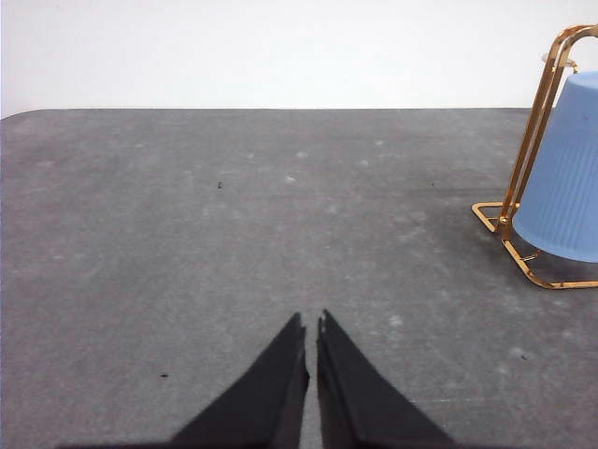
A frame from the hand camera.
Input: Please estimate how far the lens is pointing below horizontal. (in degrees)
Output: 32 deg
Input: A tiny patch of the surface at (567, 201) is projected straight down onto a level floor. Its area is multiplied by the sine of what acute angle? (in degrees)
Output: 5 deg
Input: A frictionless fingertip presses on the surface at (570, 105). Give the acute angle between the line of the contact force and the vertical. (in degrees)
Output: 87 deg
